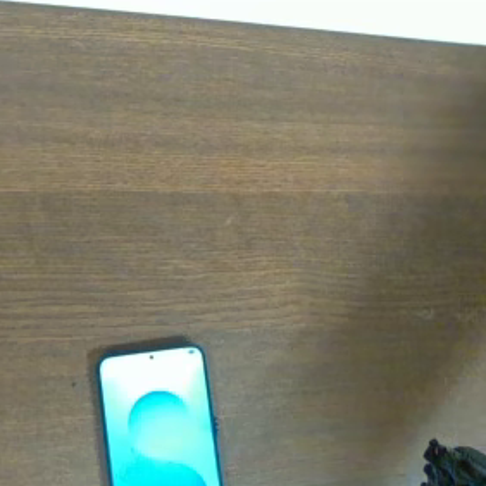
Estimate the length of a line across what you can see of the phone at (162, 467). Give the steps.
Real size ~ 7.5 cm
Endpoints: (108, 474), (218, 461)
Apparent size = sqrt((218 - 108)**2 + (474 - 461)**2) = 111 px
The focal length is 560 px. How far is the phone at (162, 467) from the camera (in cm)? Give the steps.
Distance from the camera = focal length * real size / apparent size = 560 * 7.5 / 111 = 37.8 cm
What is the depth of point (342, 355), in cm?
43.2
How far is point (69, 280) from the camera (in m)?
0.392
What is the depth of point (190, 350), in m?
0.393
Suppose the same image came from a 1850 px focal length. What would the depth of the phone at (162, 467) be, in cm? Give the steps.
Distance from the camera = focal length * real size / apparent size = 1850 * 7.5 / 111 = 125.0 cm
